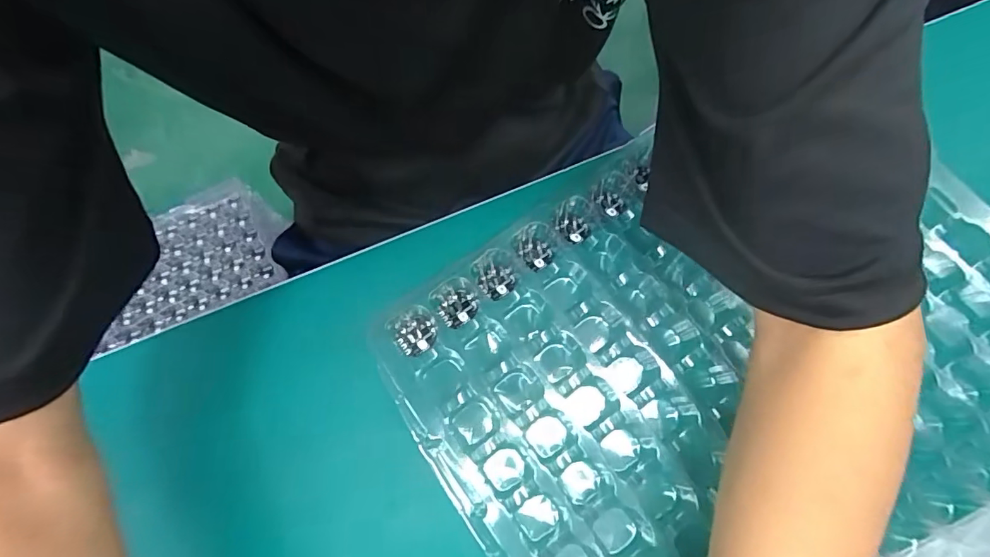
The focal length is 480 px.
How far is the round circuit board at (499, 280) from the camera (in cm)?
32.0
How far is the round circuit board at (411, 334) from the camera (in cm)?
31.0
